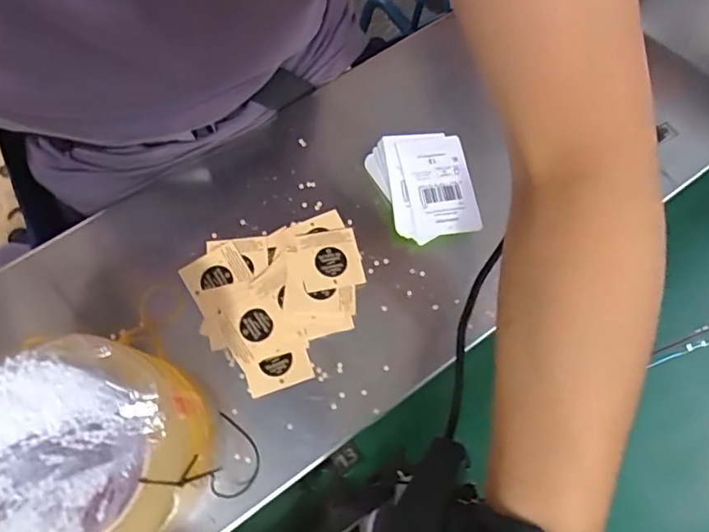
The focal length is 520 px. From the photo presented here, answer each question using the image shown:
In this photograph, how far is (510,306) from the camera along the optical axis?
23.7 cm

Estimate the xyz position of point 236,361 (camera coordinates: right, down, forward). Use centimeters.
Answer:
(-8.0, 6.4, 34.7)

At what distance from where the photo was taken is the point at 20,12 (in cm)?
18.2

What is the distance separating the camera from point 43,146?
411 millimetres

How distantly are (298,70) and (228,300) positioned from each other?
0.626 ft

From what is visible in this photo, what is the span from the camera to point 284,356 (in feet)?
1.149

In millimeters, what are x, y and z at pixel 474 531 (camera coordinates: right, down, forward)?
(51, 114, 226)

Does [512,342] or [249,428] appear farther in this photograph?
[249,428]

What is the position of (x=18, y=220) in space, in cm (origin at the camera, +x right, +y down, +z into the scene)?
(-36.1, -4.8, 53.4)

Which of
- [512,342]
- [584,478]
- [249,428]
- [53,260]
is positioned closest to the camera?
[584,478]

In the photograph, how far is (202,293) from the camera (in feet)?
1.181

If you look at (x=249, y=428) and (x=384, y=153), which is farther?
(x=384, y=153)

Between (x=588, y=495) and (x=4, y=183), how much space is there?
61.5cm

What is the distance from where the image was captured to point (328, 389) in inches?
13.65

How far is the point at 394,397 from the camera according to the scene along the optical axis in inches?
13.76

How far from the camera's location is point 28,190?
1.350ft

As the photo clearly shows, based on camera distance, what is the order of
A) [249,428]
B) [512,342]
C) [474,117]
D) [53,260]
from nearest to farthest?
[512,342] → [249,428] → [53,260] → [474,117]

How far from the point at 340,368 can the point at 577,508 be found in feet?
0.584

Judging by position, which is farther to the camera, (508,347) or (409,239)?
(409,239)

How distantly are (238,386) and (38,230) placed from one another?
21.1cm

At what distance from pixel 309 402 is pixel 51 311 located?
33.0 centimetres

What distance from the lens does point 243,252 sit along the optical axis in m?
0.372

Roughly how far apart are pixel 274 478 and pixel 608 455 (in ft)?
0.656
